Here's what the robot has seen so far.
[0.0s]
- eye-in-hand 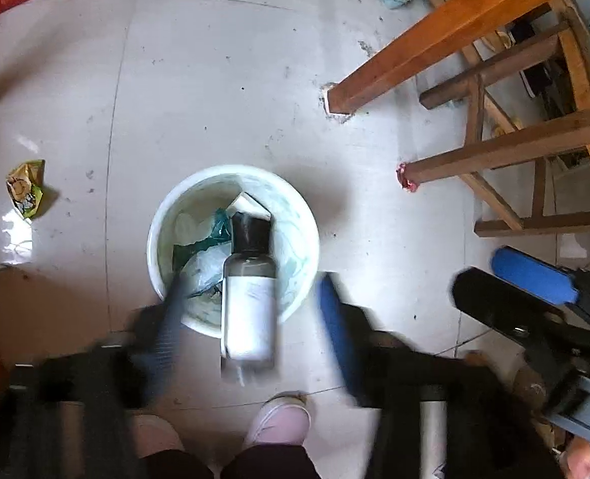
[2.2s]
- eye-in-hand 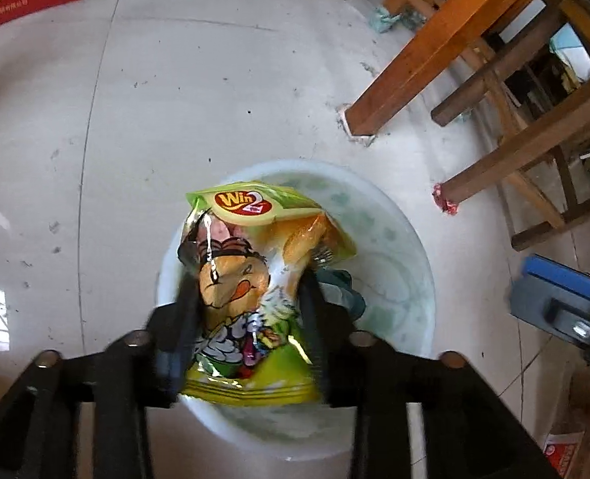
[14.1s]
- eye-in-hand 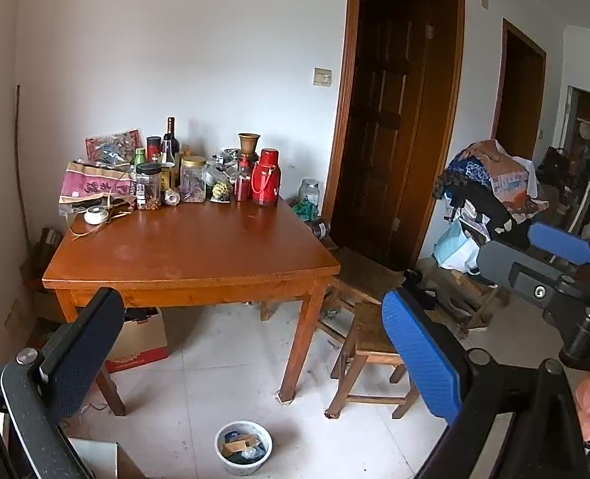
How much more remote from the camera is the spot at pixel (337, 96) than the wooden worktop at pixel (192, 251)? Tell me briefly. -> Something like 588 mm.
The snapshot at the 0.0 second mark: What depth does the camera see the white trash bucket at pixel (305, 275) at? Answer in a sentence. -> The depth is 351 mm.
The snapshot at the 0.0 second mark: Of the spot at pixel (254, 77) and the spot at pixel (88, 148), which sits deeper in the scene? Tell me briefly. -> Looks like the spot at pixel (254, 77).
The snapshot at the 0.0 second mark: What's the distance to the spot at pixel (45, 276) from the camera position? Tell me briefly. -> Approximately 369 mm.
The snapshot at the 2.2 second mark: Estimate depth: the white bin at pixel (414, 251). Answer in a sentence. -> The camera is 212 mm from the white bin at pixel (414, 251).
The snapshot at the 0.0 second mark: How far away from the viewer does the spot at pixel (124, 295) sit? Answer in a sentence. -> That's 422 mm.
